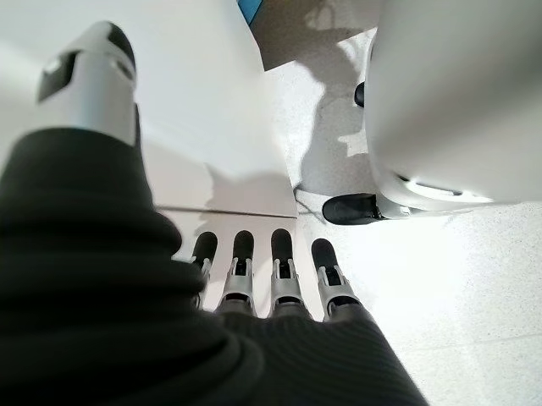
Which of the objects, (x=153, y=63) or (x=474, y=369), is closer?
(x=153, y=63)

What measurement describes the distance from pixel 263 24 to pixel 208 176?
660mm

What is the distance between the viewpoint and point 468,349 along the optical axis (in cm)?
51.3

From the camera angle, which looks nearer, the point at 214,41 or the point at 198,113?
the point at 198,113

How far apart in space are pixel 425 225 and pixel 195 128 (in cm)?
55.0

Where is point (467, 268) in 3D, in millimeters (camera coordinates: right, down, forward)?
(420, 160, 535)

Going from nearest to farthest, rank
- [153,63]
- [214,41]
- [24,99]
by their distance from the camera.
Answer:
[24,99] < [153,63] < [214,41]

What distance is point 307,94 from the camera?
0.655 m

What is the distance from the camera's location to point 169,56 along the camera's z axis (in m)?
0.200

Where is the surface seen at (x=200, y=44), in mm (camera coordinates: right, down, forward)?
(-52, -142, 267)

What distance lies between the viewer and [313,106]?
2.122 feet

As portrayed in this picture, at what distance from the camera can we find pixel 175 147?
6.76 inches

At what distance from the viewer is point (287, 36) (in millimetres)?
692

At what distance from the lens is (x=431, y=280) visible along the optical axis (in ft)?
1.779

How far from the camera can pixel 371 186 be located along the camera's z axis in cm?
58.9

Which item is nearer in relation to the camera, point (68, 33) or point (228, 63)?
point (68, 33)

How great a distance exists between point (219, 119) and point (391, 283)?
0.502m

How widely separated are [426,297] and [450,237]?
0.427 ft

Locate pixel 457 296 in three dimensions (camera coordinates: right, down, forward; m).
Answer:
(0.399, 0.213, 0.530)

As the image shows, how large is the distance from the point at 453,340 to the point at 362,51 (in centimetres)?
64.2

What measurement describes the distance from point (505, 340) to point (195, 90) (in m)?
0.693

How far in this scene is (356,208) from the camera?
56.0 centimetres

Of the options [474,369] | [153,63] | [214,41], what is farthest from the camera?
[474,369]
